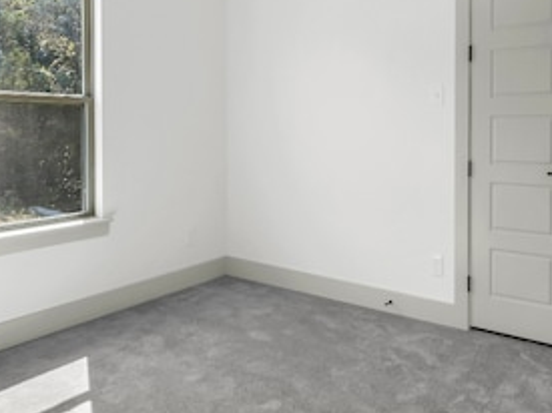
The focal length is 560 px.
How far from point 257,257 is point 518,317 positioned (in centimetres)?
198

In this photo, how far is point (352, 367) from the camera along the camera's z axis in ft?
9.91

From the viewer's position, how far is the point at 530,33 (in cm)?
298

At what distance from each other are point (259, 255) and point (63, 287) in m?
1.49

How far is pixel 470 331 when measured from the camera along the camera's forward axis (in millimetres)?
3450

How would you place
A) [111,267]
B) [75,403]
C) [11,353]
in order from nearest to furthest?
[75,403], [11,353], [111,267]

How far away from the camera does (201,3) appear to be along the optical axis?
419 cm

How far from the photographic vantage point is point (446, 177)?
342cm

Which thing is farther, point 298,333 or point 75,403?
point 298,333

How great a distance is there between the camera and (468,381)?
2839 mm

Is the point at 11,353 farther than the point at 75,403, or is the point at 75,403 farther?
the point at 11,353

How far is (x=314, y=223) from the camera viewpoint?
4133 millimetres

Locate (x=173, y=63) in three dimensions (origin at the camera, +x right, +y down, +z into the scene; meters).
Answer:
(-0.75, -1.07, 4.06)

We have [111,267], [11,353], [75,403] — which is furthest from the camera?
[111,267]

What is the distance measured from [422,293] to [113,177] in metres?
2.15

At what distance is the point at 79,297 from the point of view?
145 inches

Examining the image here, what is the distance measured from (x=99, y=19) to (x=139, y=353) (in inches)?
81.4

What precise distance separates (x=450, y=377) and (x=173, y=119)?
2525mm

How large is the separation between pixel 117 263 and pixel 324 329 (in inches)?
56.9

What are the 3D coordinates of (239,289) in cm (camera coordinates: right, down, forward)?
(-26, 59, 435)

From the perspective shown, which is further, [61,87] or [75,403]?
[61,87]

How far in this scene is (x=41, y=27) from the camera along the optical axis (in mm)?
3329

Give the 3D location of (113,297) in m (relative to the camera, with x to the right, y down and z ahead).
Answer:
(-1.07, 0.58, 3.87)
